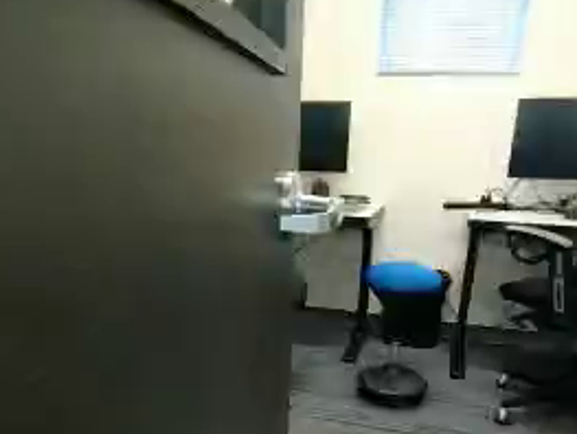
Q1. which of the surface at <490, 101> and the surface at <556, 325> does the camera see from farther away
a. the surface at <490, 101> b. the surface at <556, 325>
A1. a

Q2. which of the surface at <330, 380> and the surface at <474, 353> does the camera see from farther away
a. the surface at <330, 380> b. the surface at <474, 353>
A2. b

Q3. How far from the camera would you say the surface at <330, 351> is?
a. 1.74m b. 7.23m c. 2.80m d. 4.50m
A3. c

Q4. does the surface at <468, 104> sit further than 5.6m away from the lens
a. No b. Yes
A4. a

